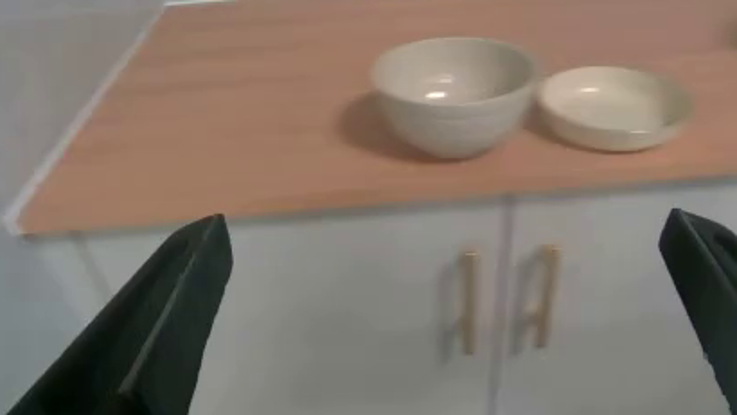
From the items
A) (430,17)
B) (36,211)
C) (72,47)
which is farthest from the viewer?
(430,17)

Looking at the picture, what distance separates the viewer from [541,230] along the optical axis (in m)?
0.56

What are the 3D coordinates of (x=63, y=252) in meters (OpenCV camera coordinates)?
(-0.273, 0.041, 0.537)

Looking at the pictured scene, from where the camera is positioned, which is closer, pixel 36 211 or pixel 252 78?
pixel 36 211

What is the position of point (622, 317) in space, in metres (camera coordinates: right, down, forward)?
(0.287, 0.123, 0.635)

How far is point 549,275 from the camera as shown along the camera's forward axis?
581 millimetres

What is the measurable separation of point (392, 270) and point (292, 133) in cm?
16.6

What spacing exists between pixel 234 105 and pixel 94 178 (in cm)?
17.5

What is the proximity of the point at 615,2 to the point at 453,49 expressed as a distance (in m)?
0.46

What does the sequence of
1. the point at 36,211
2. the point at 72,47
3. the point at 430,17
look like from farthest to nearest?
the point at 430,17
the point at 72,47
the point at 36,211

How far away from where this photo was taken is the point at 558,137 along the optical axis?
1.792ft

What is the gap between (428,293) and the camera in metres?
0.60

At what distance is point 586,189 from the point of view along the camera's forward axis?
20.70 inches

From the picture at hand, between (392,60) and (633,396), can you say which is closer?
(392,60)

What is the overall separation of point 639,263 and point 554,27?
37.7cm

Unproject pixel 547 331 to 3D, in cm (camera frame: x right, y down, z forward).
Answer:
(19.9, 13.8, 63.0)

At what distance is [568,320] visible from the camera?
0.63 meters

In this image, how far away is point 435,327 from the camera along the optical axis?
634 millimetres

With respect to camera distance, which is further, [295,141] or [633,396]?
[633,396]

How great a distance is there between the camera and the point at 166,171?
536mm

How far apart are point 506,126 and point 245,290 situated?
0.29m

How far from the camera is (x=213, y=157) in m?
0.55

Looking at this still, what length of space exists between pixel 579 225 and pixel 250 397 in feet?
1.41
